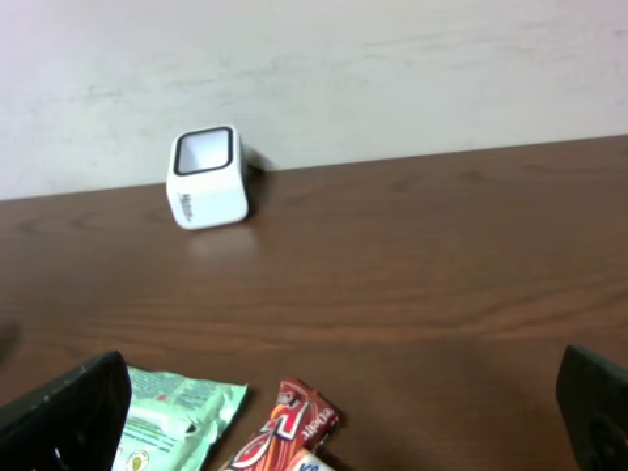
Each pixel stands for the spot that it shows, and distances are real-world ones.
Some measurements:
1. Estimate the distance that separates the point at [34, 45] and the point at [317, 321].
Around 550 millimetres.
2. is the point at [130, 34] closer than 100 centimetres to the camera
Yes.
